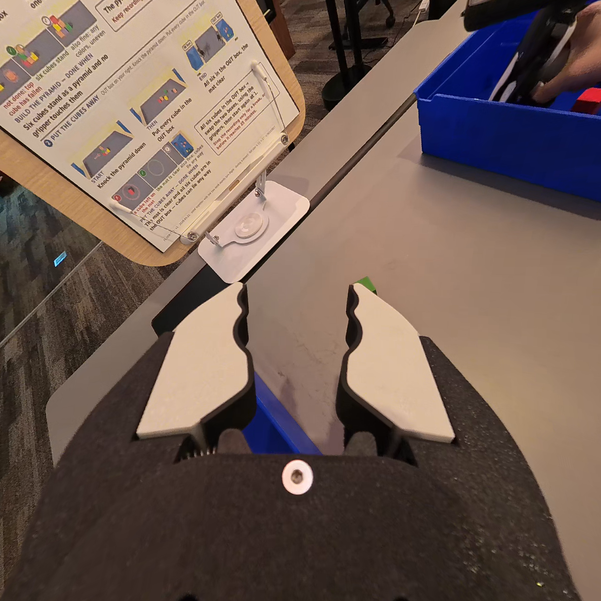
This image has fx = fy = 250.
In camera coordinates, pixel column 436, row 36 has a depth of 57 centimeters.
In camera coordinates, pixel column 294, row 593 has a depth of 4 centimeters.
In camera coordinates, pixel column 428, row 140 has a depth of 41 centimeters.
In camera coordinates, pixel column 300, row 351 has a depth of 36 centimeters.
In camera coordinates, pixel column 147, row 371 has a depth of 8 centimeters.
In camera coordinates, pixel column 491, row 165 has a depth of 37 centimeters.
